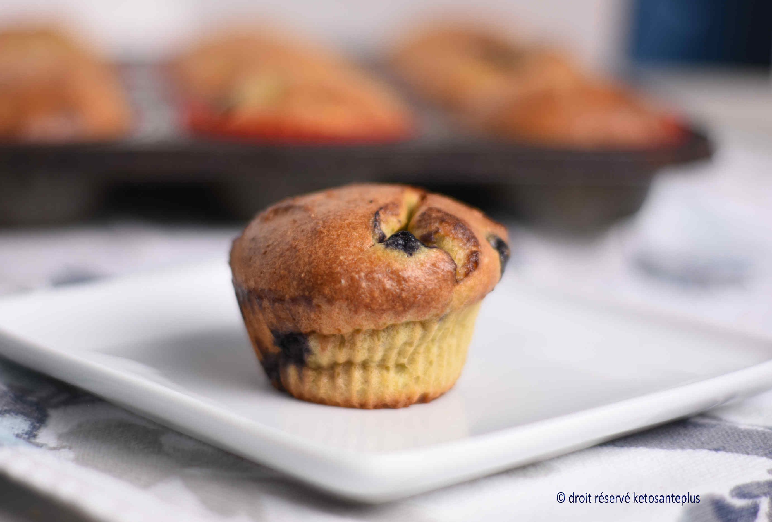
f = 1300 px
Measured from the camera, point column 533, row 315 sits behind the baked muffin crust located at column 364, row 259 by 4.6 cm.
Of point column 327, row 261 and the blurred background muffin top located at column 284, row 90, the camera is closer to point column 327, row 261.
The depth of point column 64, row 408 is 29.3 cm.
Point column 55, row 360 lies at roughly 28.7 cm from the camera.
